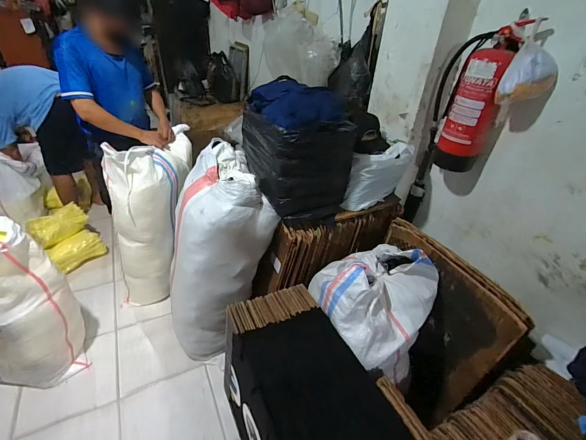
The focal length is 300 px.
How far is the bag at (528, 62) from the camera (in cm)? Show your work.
Edge pixels: (542, 20), (494, 101)
Real span ≈ 30.9 cm
Span in the image = sqrt((542 - 494)^2 + (101 - 20)^2) = 94 px
Distance = focal length * real span / span in the image = 300 * 30.9 / 94 = 98.6 cm
